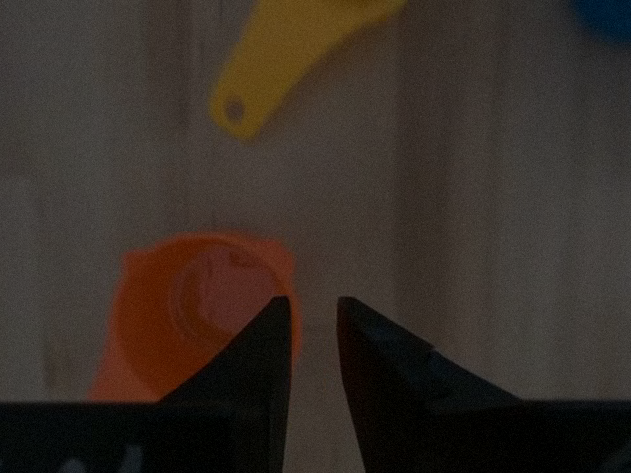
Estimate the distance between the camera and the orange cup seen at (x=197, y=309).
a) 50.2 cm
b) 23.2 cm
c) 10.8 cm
b
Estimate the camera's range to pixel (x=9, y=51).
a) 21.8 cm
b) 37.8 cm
a
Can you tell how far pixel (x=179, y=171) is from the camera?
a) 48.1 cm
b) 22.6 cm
b
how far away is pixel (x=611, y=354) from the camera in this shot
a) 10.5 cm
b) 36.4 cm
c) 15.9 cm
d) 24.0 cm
d
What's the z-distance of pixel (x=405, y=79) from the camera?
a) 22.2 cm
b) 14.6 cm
a
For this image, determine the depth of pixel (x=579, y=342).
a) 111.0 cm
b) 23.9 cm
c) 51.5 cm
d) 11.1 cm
b
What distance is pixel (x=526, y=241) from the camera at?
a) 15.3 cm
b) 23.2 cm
b
